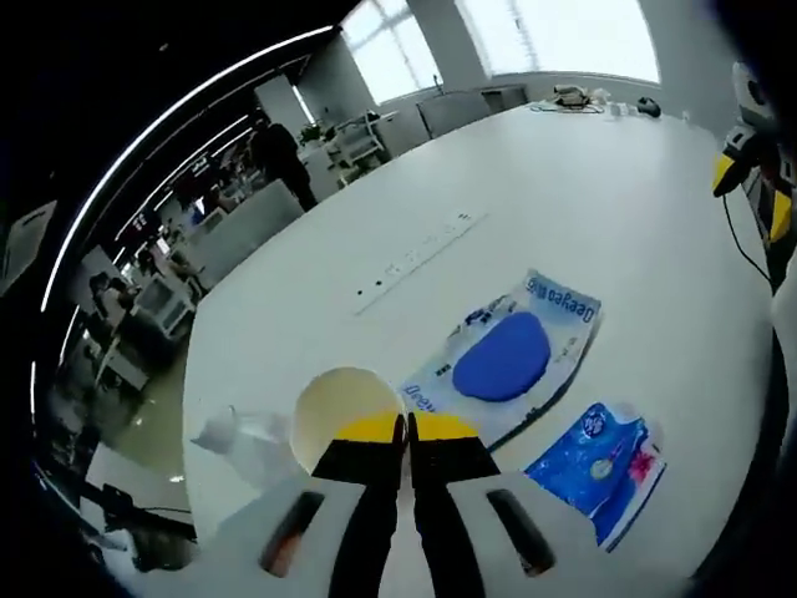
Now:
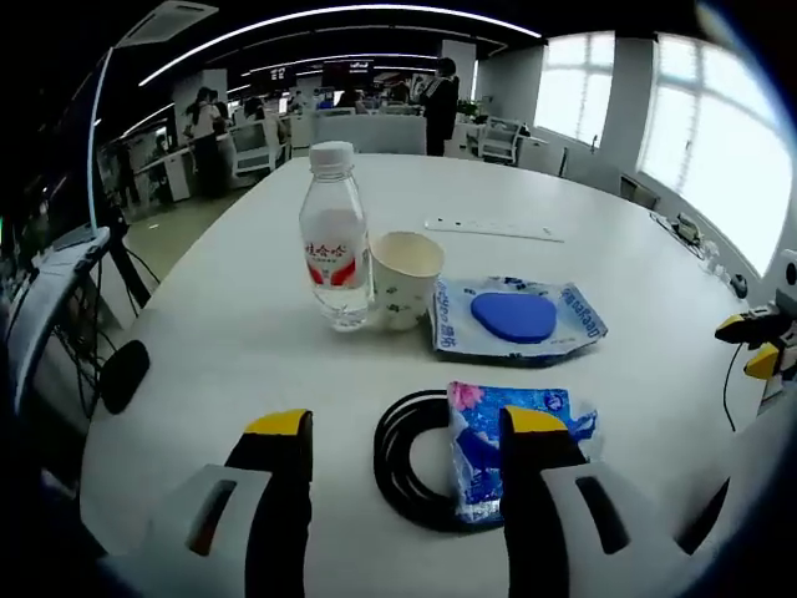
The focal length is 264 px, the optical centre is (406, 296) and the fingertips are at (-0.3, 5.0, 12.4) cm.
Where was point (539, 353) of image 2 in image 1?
[554, 388]
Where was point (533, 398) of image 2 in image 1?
[575, 439]
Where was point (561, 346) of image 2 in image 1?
[569, 359]
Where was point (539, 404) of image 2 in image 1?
[584, 439]
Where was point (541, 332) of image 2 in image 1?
[540, 359]
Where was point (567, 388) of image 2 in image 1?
[597, 400]
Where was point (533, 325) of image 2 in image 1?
[528, 357]
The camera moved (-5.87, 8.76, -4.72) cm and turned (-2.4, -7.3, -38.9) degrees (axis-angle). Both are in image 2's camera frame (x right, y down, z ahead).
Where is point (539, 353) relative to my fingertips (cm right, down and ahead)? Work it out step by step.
Match in image 1: (554, 388)
Lens distortion: too large to triangulate
Depth by eye ≈ 23.3 cm
Right of the camera ≈ 13.2 cm
Down from the camera ≈ 5.6 cm
Offset = (right, down, depth) − fingertips = (13.2, 5.6, 23.3) − (-0.3, 5.0, 12.4) = (13.5, 0.6, 10.9) cm
Between the fingers? no
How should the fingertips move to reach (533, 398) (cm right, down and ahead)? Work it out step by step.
Match in image 1: (575, 439)
Lens distortion: too large to triangulate
Depth by eye ≈ 20.0 cm
Right of the camera ≈ 11.2 cm
Down from the camera ≈ 8.9 cm
Offset = (right, down, depth) − fingertips = (11.2, 8.9, 20.0) − (-0.3, 5.0, 12.4) = (11.5, 3.9, 7.6) cm
Between the fingers? no
